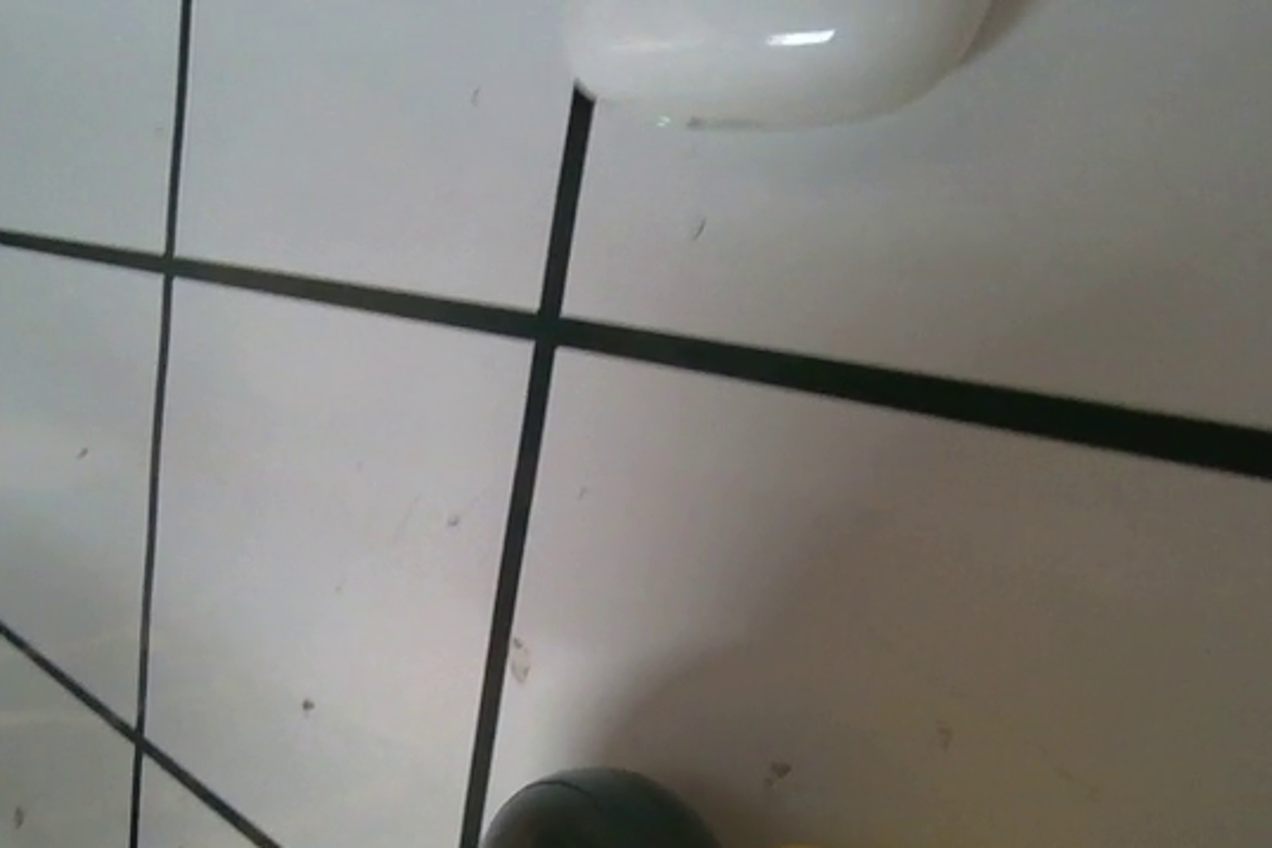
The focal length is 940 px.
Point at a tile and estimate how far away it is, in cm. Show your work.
Location: (65, 325)
Endpoints: (49, 657), (73, 262)
Span in pixels = √((73 - 49)² + (657 - 262)²) = 396 px
Physical span ≈ 9.5 cm
Distance = focal length · physical span / span in pixels = 940 · 9.5 / 396 = 22.6 cm
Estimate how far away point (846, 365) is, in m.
0.096
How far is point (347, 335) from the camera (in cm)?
14.7
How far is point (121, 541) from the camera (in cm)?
20.0
